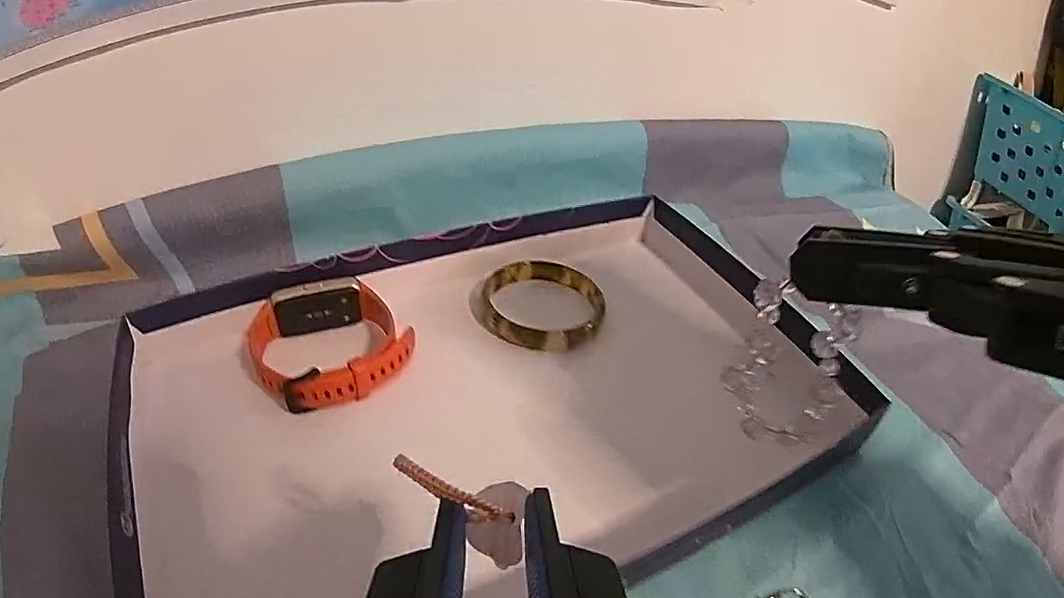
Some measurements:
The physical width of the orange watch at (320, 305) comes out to 68 mm.
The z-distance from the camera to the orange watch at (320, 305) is 258 mm.
